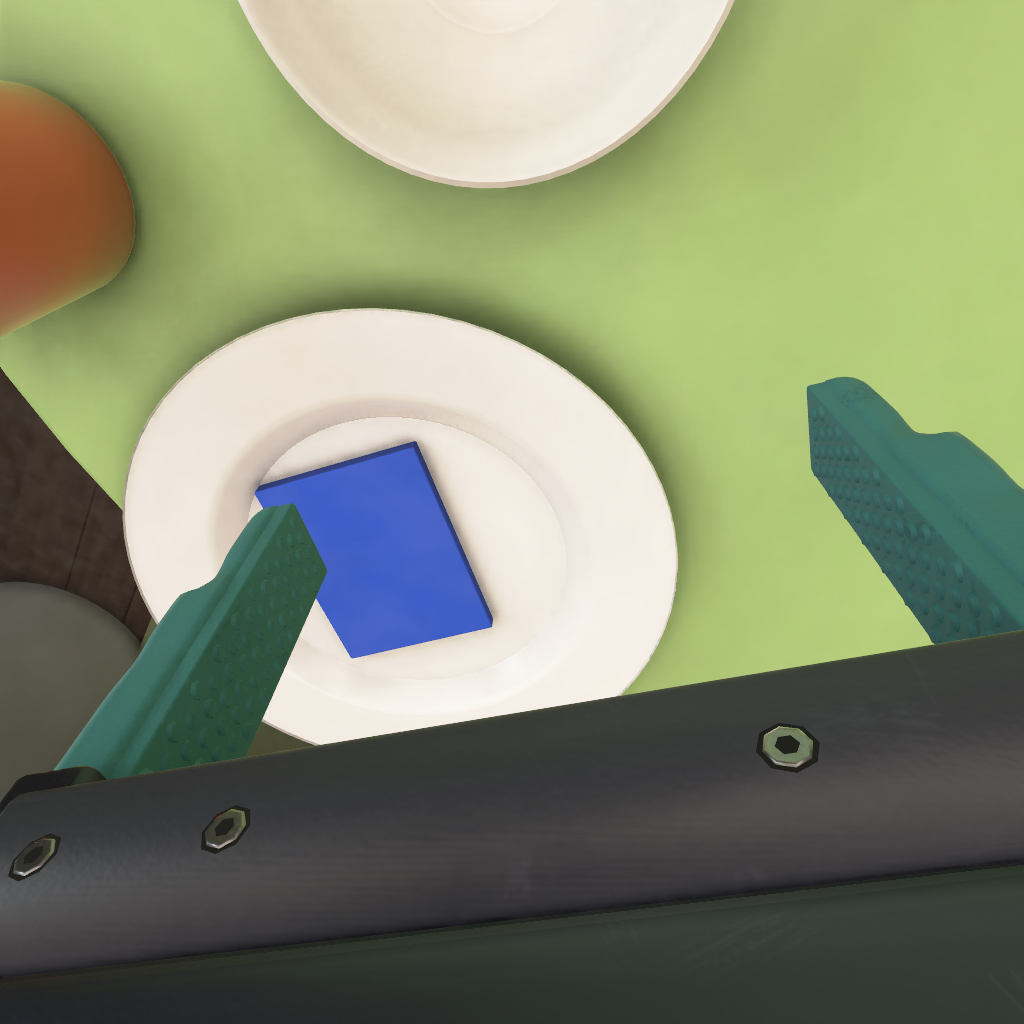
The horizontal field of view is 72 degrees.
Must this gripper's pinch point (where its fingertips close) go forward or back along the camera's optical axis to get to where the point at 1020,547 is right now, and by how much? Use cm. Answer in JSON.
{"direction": "back", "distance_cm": 6.8}

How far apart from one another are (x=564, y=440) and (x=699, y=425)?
67 millimetres

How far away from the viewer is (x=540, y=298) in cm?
30.2

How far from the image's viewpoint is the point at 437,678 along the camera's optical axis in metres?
0.415

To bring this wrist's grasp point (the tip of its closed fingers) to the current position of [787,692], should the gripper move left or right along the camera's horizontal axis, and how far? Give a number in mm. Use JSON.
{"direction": "right", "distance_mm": 17}

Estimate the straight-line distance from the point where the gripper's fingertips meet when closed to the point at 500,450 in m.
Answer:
0.184

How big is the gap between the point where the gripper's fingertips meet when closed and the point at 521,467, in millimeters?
187

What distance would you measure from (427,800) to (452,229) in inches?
10.60

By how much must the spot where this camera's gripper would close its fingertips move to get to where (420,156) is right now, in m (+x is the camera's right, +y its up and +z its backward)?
(-0.038, 0.112, -0.078)

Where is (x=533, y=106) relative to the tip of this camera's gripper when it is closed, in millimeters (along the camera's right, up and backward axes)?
(0, 139, -97)

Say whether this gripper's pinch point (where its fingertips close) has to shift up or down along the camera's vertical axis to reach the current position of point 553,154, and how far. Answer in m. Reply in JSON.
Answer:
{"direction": "up", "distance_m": 0.112}

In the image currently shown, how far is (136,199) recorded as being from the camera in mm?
288

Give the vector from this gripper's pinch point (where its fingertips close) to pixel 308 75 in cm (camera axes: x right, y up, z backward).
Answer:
(-7.1, 13.2, -6.7)

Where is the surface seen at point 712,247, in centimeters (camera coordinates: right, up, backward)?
(8.3, 11.0, -28.9)

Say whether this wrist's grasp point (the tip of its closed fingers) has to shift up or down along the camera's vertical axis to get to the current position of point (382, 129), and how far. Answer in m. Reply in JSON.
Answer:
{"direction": "up", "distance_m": 0.121}

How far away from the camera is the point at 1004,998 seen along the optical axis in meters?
0.039

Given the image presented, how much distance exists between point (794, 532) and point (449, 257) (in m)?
0.218

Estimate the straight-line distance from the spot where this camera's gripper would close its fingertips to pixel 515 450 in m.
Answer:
0.177

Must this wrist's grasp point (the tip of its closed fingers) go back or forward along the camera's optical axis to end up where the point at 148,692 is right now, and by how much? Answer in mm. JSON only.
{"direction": "back", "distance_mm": 45}

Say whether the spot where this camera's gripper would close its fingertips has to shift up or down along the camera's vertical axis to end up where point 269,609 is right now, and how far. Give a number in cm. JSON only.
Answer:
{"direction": "down", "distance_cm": 2.5}
